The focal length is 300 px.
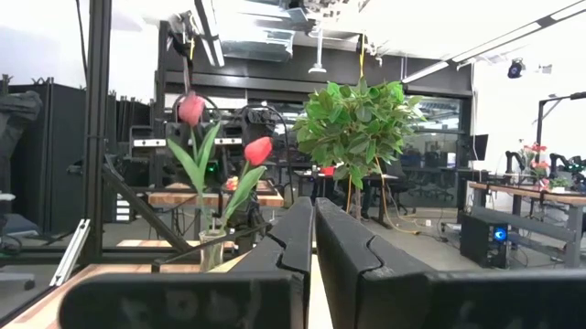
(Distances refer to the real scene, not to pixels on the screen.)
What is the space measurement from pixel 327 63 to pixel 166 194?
3818 mm

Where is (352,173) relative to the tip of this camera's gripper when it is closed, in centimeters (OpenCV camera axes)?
(9.9, 0.2, 43.2)

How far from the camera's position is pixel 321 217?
8.8cm

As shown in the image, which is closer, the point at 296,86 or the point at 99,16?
the point at 99,16

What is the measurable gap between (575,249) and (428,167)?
273.9 cm

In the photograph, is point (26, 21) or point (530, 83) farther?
point (530, 83)

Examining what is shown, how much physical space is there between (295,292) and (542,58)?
19.940 ft

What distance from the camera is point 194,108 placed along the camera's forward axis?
45.7 cm

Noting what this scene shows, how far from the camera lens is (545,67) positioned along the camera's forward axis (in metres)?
4.42

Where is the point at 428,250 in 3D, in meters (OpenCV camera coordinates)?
(1.621, 1.052, 3.492)

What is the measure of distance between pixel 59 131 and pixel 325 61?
3.69 m

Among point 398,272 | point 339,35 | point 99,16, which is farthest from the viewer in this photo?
point 339,35

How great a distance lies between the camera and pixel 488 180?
3.58 m

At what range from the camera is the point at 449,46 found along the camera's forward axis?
4.66 m

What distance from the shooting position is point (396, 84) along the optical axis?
52.3cm

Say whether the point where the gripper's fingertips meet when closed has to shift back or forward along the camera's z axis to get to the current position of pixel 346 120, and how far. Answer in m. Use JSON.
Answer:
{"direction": "forward", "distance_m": 0.402}

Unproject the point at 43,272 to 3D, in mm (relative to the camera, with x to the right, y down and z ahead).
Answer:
(-548, 247, 653)

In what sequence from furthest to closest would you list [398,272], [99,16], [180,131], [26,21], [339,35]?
[339,35] → [26,21] → [99,16] → [180,131] → [398,272]

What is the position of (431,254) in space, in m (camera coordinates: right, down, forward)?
(1.588, 1.052, 3.354)

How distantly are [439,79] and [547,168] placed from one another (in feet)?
8.63

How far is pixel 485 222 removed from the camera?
314.6 centimetres

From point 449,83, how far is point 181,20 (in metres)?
4.44

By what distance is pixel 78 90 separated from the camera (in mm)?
3354

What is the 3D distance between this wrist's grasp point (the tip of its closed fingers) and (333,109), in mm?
420

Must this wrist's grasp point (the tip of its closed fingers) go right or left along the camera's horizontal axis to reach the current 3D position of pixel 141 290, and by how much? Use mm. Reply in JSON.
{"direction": "left", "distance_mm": 28}

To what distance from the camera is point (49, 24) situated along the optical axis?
3416 mm

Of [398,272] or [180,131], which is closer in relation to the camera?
[398,272]
